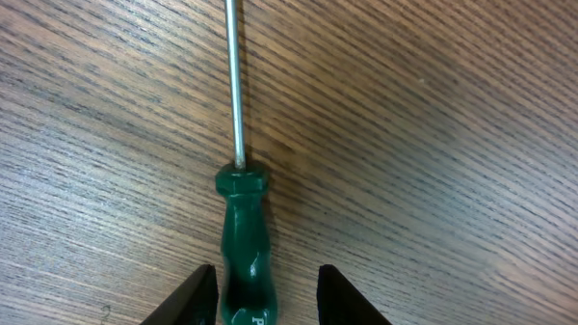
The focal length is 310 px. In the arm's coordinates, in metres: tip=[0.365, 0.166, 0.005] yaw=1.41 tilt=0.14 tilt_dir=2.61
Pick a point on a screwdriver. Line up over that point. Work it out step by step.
Screwdriver: at (249, 306)
Spot straight below the gripper: (267, 272)
Error right in the picture ≈ -0.005 m
Error up in the picture ≈ -0.010 m
Picture right, in the arm's axes = (cos(yaw), sin(yaw)) = (cos(1.41), sin(1.41)) = (0.160, 0.987)
Picture up, in the arm's axes = (-sin(yaw), cos(yaw)) = (-0.987, 0.160)
Move = error right × picture right + error up × picture up = -0.005 × (0.160, 0.987) + (-0.010) × (-0.987, 0.160) = (0.009, -0.007) m
Goal = tip + move = (0.365, 0.166) + (0.009, -0.007) = (0.374, 0.159) m
Length of the move = √(0.009² + (-0.007)²) = 0.011 m
Lined up already (within 0.02 m)? 0.011 < 0.02, so yes
